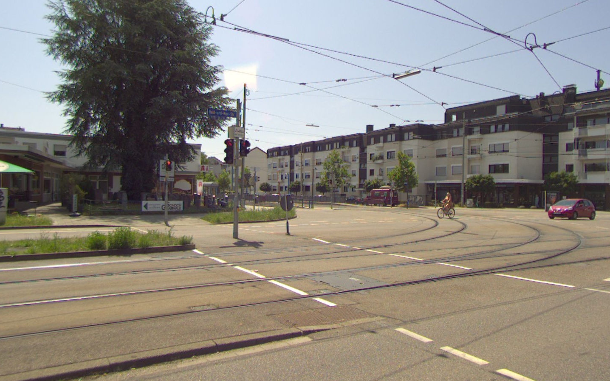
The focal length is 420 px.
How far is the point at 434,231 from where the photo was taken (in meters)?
17.4

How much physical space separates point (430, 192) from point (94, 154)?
5222 cm

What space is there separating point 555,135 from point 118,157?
56779 millimetres

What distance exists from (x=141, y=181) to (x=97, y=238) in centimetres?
2408

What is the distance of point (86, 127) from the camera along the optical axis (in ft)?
104

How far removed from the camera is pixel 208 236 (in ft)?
43.1

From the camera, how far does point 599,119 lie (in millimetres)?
60377

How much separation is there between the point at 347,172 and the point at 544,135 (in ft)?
96.0

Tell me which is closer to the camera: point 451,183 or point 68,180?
point 68,180

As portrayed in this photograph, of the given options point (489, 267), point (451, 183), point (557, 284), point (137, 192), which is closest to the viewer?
point (557, 284)

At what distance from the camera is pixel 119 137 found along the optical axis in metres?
32.9

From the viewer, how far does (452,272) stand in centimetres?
840

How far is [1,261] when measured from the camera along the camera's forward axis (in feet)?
27.3

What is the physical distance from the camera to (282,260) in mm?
9600

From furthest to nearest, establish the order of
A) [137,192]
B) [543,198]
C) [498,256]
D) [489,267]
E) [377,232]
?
1. [543,198]
2. [137,192]
3. [377,232]
4. [498,256]
5. [489,267]

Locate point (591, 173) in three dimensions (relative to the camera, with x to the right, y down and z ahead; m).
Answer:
(35.68, -2.04, 54.82)

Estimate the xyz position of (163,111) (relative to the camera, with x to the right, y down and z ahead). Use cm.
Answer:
(-1044, -562, 3006)

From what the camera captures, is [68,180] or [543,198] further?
[543,198]

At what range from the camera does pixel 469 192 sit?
213ft

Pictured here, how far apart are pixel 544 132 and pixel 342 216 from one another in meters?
47.6

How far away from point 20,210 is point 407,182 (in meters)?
47.3

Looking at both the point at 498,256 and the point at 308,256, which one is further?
the point at 498,256

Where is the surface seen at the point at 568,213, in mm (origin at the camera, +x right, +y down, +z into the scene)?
(19063, 1618, 31785)
